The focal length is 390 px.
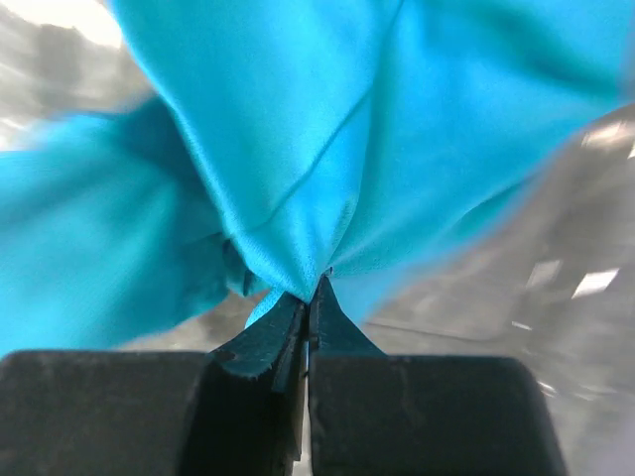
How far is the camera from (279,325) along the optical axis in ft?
0.309

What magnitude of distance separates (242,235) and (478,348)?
0.665 ft

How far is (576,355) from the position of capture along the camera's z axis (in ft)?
0.906

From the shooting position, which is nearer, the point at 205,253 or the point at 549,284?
the point at 205,253

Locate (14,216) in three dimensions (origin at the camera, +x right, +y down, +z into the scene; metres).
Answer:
(-0.103, -0.006, 0.128)

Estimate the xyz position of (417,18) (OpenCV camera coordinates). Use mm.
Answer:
(45, -106, 188)

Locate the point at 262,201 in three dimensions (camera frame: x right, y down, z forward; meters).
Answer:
(-0.026, -0.014, 0.163)

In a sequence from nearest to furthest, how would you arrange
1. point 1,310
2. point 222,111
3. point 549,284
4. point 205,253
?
point 1,310, point 222,111, point 205,253, point 549,284

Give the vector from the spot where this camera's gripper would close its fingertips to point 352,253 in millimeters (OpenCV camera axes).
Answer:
(18, -10, 35)

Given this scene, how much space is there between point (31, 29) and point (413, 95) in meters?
0.210

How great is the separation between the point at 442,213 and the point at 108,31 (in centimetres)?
20.6

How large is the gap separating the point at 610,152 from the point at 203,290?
249 mm

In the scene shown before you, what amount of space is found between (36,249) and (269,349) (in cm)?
10.7

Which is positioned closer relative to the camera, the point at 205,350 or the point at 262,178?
the point at 262,178

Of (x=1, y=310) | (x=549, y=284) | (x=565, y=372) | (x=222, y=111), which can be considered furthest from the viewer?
(x=565, y=372)

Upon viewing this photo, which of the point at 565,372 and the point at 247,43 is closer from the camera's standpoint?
the point at 247,43

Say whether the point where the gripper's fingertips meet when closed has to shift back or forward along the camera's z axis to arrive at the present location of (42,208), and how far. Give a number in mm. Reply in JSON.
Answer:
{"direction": "back", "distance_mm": 18}

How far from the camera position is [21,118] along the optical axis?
8.89 inches

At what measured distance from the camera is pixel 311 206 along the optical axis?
16.4cm

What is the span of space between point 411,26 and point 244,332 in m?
0.169

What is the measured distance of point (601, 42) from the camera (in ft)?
0.633

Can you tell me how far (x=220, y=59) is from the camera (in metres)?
0.175

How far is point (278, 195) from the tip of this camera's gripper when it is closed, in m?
0.042

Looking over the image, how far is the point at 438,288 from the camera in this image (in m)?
0.260

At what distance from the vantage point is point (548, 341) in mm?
273

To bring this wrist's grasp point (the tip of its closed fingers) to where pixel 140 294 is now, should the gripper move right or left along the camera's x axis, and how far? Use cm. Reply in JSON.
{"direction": "left", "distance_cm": 7.3}

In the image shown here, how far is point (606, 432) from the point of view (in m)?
0.299
